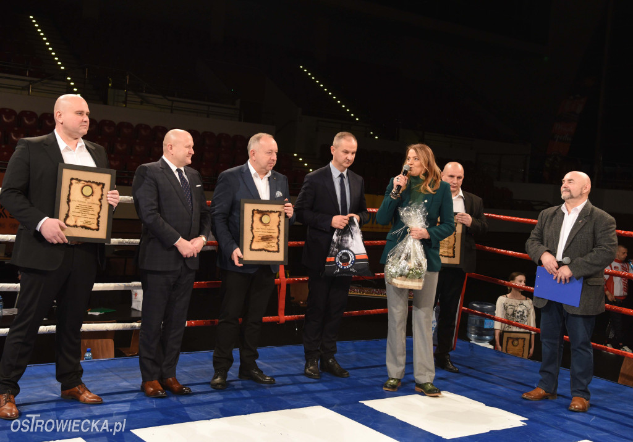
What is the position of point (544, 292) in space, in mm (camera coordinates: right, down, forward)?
(1470, 464, 3752)

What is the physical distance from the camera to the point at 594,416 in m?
3.54

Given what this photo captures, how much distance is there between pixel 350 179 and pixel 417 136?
12290 mm

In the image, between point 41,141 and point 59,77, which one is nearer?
point 41,141

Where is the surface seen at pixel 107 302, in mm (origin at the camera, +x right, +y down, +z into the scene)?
(-2151, 842, 5992)

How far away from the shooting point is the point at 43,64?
12.6m

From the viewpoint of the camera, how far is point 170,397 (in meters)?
3.36

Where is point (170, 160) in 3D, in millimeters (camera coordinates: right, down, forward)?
(-863, -356, 3441)

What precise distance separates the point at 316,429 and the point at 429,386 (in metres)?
1.02

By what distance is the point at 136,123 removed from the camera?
37.8 feet

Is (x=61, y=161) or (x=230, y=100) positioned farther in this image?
(x=230, y=100)

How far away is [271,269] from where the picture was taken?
3762mm

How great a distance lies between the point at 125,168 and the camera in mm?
10625

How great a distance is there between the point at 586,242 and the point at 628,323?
4.46m

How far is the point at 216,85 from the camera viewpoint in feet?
49.2

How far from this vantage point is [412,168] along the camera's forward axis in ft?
12.2

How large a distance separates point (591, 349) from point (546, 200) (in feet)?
37.0

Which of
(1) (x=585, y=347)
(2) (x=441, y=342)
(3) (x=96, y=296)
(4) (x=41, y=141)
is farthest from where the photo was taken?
(3) (x=96, y=296)

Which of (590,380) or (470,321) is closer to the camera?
(590,380)

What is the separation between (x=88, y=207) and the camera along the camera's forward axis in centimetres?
306

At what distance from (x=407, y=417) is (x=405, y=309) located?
76 cm

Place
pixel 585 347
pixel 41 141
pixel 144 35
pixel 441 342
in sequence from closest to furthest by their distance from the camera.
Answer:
pixel 41 141, pixel 585 347, pixel 441 342, pixel 144 35

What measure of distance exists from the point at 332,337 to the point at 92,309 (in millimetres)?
2166
